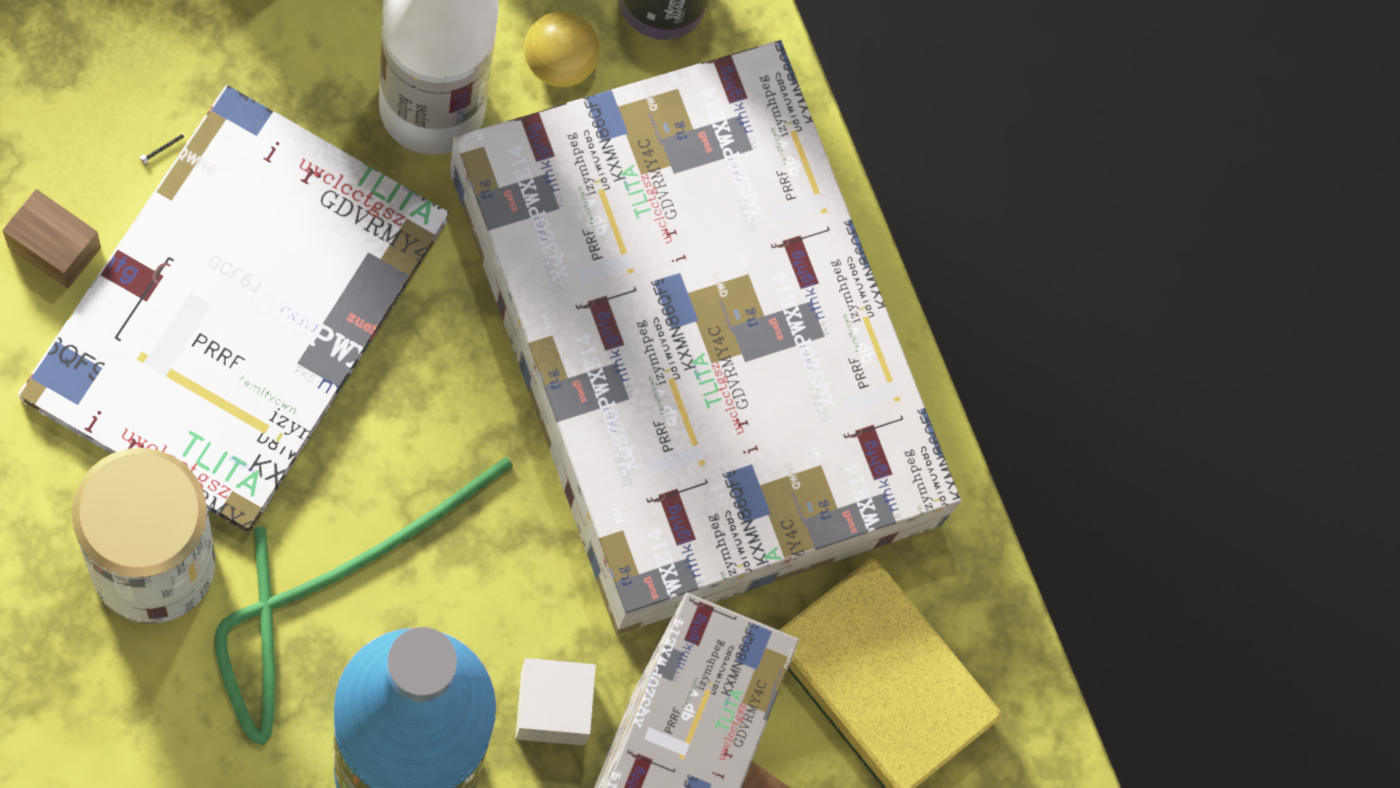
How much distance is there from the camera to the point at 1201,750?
93.91 inches

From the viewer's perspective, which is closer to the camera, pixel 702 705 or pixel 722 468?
pixel 702 705

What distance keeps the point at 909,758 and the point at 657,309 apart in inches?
10.82

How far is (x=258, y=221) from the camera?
65.01 inches

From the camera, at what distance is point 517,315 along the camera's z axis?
1.610m

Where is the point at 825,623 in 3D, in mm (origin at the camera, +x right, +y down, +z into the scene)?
(67, 123, 1614)

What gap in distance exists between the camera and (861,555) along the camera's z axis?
165.3 cm

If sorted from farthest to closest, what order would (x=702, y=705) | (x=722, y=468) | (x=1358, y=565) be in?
1. (x=1358, y=565)
2. (x=722, y=468)
3. (x=702, y=705)

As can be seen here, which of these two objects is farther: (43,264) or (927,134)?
(927,134)

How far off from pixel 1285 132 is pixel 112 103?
3.927ft

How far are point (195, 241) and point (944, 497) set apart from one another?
43.1 centimetres

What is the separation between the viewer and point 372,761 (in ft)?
4.576

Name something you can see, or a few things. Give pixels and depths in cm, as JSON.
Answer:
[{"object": "bottle", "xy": [412, 713], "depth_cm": 134.4}]

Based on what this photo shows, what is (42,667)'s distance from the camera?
62.35 inches

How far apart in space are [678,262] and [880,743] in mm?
280

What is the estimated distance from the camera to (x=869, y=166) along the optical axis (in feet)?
8.167

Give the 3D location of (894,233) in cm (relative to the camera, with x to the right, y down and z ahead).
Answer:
(16.0, -13.2, 247.6)

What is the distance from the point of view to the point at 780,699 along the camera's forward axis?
5.332ft
